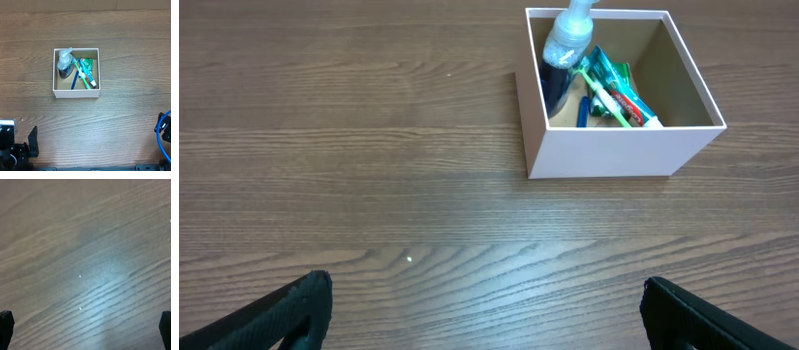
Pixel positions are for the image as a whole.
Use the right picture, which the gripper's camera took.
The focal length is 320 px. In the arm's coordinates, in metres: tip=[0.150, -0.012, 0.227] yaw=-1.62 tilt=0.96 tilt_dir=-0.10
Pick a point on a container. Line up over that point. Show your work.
Container: pixel (616, 151)
Spot straight below the gripper: (470, 330)
Error right in the picture ≈ 0.149 m
Error up in the picture ≈ 0.170 m
Picture right, in the arm's axes = (cos(yaw), sin(yaw)) = (cos(-1.62), sin(-1.62)) = (-0.049, -0.999)
Picture up, in the arm's axes = (-sin(yaw), cos(yaw)) = (0.999, -0.049)
Move = error right × picture right + error up × picture up = 0.149 × (-0.049, -0.999) + 0.170 × (0.999, -0.049) = (0.163, -0.157) m
Goal = tip + move = (0.150, -0.012) + (0.163, -0.157) = (0.313, -0.169) m
Length of the move = √(0.163² + (-0.157)²) = 0.226 m
Lined up to begin with (within 0.02 m)? 0.226 ≥ 0.02, so no
